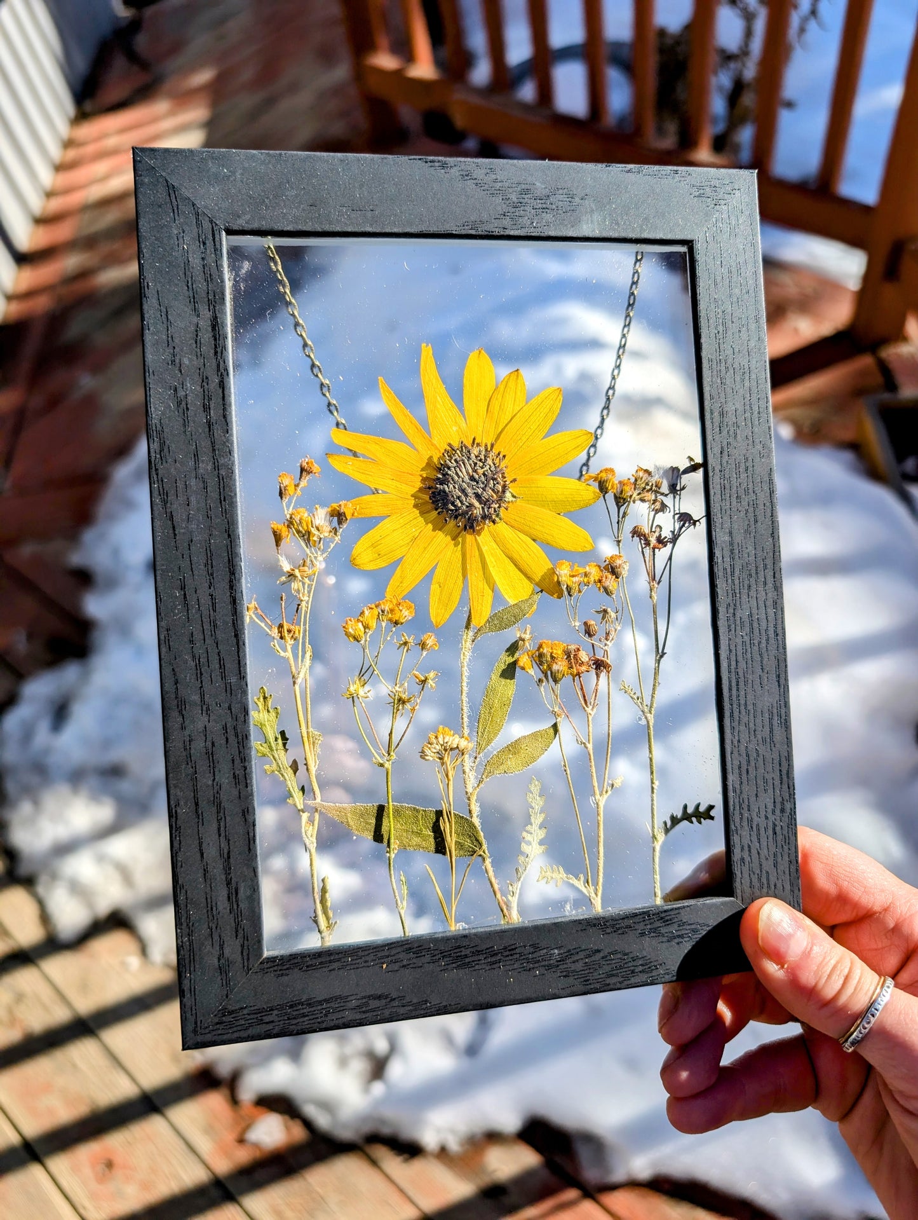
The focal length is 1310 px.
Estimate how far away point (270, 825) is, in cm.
32.4
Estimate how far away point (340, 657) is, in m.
0.33
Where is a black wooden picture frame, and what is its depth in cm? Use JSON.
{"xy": [213, 576], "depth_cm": 31.8}
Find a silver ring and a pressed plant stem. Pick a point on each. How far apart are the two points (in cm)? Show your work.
Silver ring: pixel (868, 1015), depth ≈ 33.9 cm
Pressed plant stem: pixel (310, 770), depth ≈ 32.9 cm
Difference across the image ≈ 15.7 cm
Depth difference = 33.9 - 32.9 = 1.0 cm
Straight-line distance = sqrt(difference across the image^2 + depth difference^2) = sqrt(15.7^2 + 1.0^2) = 15.7 cm
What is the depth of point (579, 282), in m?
0.34
